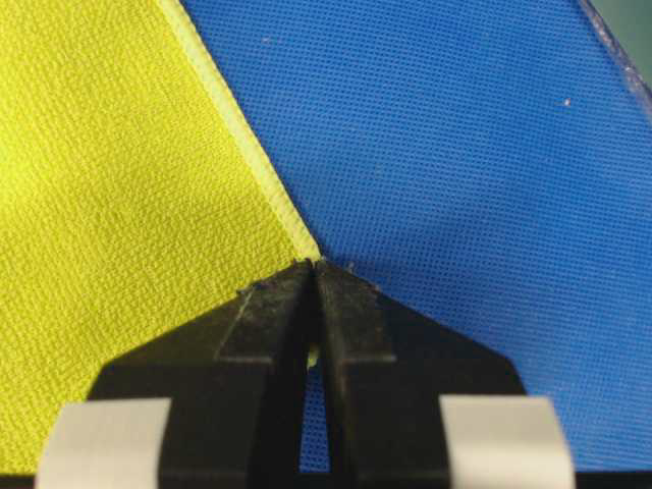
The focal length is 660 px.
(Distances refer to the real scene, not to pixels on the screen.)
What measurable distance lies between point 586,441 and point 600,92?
0.09 m

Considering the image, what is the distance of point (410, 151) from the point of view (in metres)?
0.17

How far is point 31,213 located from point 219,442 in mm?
107

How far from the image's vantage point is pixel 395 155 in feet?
0.57

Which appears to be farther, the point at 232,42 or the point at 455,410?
the point at 232,42

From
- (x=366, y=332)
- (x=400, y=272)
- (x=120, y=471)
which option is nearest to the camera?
(x=120, y=471)

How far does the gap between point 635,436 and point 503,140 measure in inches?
3.30

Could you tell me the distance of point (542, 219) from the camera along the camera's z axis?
17.5 centimetres

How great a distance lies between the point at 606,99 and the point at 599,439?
9.1cm

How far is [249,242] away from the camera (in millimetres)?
165

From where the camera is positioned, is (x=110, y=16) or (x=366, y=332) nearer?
(x=366, y=332)

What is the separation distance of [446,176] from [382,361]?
95 millimetres

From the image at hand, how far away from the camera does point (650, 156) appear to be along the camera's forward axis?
18.2cm

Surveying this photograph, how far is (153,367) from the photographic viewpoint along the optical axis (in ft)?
0.27

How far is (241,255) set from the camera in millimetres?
164

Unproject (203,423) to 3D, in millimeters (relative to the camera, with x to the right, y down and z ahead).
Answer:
(-14, 20, 77)

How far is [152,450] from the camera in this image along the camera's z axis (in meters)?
0.07

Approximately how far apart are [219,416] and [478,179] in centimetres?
11.7

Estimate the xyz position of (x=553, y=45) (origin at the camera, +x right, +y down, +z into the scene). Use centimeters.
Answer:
(6.4, -5.8, 18.3)

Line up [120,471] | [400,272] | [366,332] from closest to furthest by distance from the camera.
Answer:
[120,471]
[366,332]
[400,272]

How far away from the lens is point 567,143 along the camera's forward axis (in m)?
0.18

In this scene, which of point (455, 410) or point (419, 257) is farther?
point (419, 257)

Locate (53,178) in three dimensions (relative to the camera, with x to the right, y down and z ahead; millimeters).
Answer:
(-66, -18, 162)
